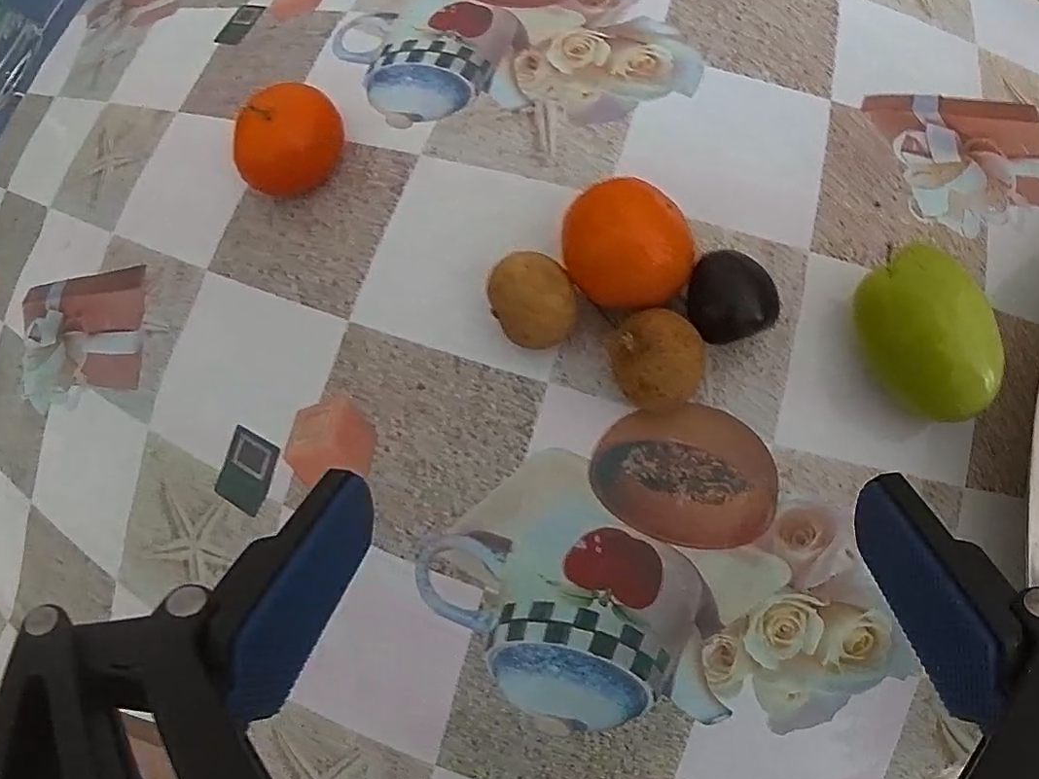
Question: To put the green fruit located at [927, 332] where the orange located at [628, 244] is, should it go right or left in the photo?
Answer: left

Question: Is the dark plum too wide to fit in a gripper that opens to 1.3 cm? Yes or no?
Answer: yes

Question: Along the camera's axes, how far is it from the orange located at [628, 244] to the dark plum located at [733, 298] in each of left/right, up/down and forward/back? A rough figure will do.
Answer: 3 cm to the right, then 1 cm down, then 1 cm forward

